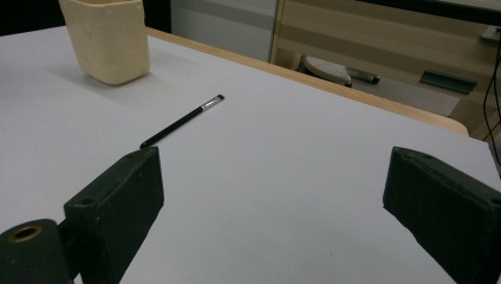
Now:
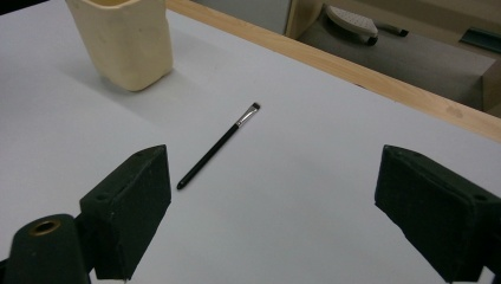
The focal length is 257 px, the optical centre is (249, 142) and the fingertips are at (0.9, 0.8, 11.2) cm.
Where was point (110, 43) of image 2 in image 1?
[94, 36]
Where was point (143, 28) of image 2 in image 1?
[123, 28]
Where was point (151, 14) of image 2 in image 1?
[131, 17]
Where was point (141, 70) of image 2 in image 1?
[119, 64]
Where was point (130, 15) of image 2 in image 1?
[112, 14]
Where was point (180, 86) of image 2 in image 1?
[154, 84]
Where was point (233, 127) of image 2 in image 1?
[197, 109]
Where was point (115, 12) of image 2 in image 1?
[99, 9]
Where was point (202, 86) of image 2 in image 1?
[174, 84]
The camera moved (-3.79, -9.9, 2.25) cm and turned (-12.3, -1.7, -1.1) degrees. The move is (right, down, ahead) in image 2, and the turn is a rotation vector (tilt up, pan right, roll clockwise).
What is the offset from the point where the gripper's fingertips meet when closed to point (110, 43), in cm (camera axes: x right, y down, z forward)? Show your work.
In image 1: (94, 36)
Lens distortion: small
Corrected for the turn = (94, 36) rotated by (12.3, 1.7, 1.1) degrees = (89, -37)
Parallax in y = -37 - 43 = -80 px
Pixels from centre = -37 - 142 = -179 px
Depth = (focal length · move down - pixels from centre · move ahead) / parallax = (257 · (-9.9) - (-179) · 2.25) / (-80) = (-2544.3 - (-402.75)) / (-80) = -2141.55 / (-80) = 26.8 cm
Right of the camera ≈ -14.6 cm
Down from the camera ≈ -10.5 cm
From the fingertips = (right, down, depth) - fingertips = (-14.6, -10.5, 26.8) - (0.9, 0.8, 11.2) = (-15.5, -11.3, 15.6) cm
Between the fingers? no
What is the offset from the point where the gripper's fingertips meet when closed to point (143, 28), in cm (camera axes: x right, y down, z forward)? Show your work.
In image 1: (123, 28)
Lens distortion: small
Corrected for the turn = (123, 28) rotated by (12.3, 1.7, 1.1) degrees = (119, -47)
Parallax in y = -47 - 28 = -75 px
Pixels from centre = -47 - 142 = -189 px
Depth = (focal length · move down - pixels from centre · move ahead) / parallax = (257 · (-9.9) - (-189) · 2.25) / (-75) = (-2544.3 - (-425.25)) / (-75) = -2119.05 / (-75) = 28.3 cm
Right of the camera = (x - centre x) · depth / focal length = (143 - 249) · 28.3 / 257 = -11.7 cm
Down from the camera = (y - centre y) · depth / focal length = (28 - 142) · 28.3 / 257 = -12.6 cm
From the fingertips = (right, down, depth) - fingertips = (-11.7, -12.6, 28.3) - (0.9, 0.8, 11.2) = (-12.6, -13.4, 17.1) cm
Between the fingers? no
